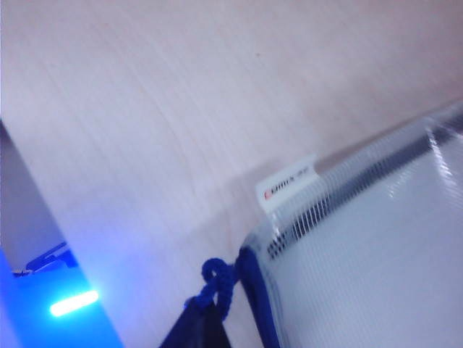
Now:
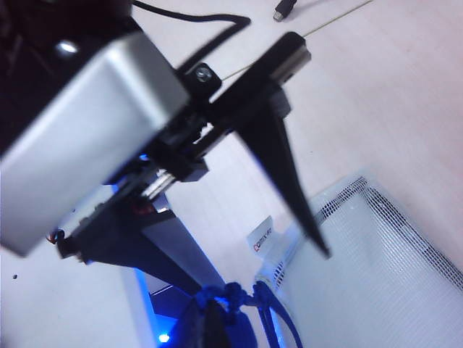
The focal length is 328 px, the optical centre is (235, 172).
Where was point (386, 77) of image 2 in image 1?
out of view
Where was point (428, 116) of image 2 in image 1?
out of view
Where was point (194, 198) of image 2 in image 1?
[58, 150]
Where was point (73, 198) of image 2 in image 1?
moved
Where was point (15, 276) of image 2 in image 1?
out of view
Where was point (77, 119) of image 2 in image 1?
out of view
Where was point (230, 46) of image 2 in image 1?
out of view
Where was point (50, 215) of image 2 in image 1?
moved
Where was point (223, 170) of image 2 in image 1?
[103, 98]
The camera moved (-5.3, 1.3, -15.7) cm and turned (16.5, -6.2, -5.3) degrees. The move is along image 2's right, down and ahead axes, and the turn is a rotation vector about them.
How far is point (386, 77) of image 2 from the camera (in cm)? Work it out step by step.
Same point in image 1: out of view, so can't triangulate
Estimated depth ≈ 41.6 cm
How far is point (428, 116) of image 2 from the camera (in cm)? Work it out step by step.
Same point in image 1: out of view, so can't triangulate
Estimated depth ≈ 38.6 cm
